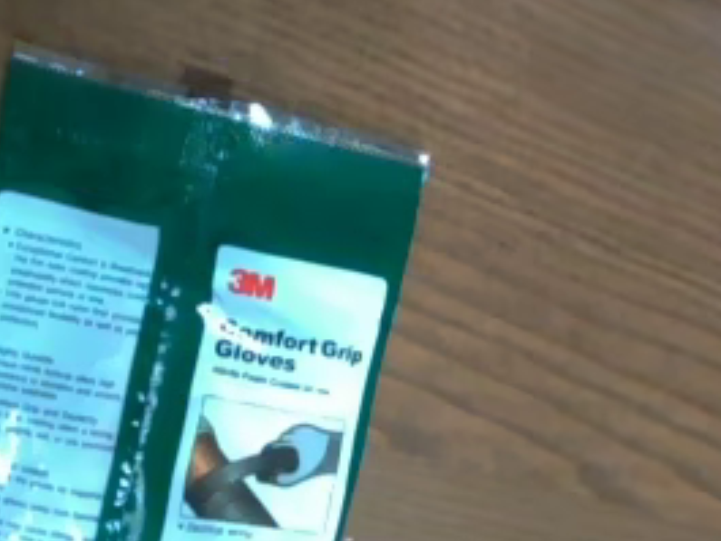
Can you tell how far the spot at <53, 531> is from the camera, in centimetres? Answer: Roughly 25.5 centimetres from the viewpoint.
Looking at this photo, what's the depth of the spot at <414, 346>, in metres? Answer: 0.320 metres, roughly.
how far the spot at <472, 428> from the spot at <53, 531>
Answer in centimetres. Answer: Around 15.4 centimetres.
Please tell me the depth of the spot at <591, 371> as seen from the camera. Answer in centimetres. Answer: Around 35.2 centimetres.
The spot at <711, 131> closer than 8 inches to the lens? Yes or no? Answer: no
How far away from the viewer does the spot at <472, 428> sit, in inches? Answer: It's about 13.1 inches away.
